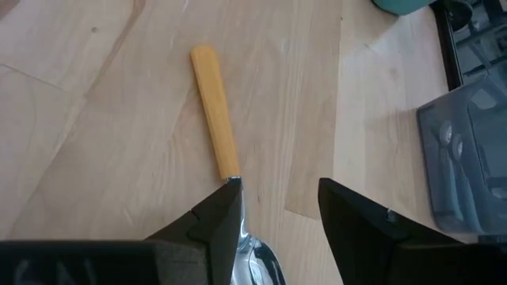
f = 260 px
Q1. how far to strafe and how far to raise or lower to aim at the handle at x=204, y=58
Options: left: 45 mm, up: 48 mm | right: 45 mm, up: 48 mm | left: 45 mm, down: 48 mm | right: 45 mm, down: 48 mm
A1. left: 45 mm, up: 48 mm

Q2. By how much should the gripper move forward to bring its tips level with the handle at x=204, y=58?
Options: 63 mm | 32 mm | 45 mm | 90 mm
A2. 90 mm

